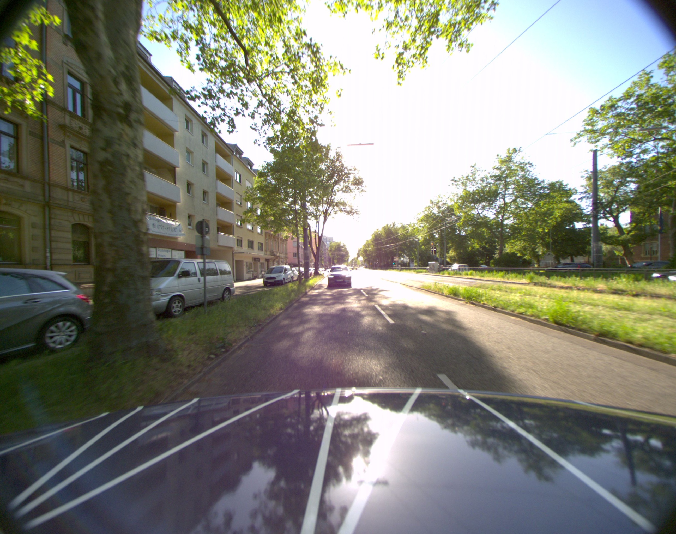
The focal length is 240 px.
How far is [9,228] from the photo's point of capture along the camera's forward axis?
1043 cm

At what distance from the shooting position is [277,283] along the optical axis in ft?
63.2

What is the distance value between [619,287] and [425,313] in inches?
384

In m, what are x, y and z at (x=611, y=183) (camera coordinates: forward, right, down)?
(40.93, 46.88, -14.86)

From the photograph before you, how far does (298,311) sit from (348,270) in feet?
39.5

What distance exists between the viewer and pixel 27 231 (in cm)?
993

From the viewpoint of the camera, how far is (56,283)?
4.38 metres

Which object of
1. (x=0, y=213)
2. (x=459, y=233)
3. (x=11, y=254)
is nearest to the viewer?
(x=0, y=213)

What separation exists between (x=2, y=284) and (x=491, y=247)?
303 ft

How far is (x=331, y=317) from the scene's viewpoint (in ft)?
25.9

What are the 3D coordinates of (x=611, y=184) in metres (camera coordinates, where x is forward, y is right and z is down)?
(43.66, 50.05, -15.66)

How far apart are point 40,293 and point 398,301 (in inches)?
406

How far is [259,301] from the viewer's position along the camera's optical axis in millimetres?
8944

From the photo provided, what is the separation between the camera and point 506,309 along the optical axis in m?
6.99

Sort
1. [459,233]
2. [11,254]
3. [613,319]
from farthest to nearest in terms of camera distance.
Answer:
[459,233] → [11,254] → [613,319]

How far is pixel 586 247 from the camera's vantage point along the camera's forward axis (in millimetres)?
45540

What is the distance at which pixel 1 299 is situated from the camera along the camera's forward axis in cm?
410

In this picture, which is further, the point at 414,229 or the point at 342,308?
the point at 414,229

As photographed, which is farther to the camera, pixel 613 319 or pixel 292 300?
pixel 292 300

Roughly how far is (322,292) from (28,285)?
12.6 m

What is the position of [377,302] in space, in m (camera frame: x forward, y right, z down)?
(10.69, 1.71, 1.46)

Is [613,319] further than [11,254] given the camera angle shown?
No

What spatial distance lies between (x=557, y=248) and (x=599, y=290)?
1599 inches
